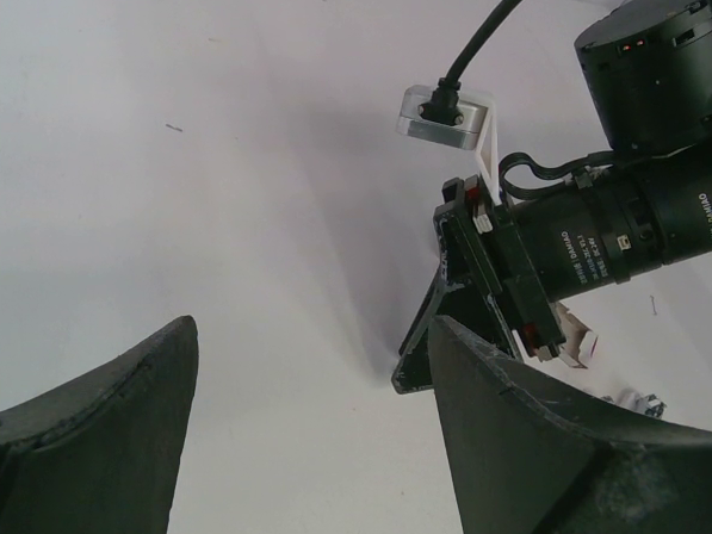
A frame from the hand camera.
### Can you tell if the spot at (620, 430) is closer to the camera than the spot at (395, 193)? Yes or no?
Yes.

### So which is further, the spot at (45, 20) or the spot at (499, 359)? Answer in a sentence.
The spot at (45, 20) is the more distant one.

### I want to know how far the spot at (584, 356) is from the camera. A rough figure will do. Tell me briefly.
Maybe 407 mm.

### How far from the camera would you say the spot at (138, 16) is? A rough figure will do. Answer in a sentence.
I'd say 423 mm.

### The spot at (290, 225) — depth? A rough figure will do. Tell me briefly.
Looks like 371 mm.

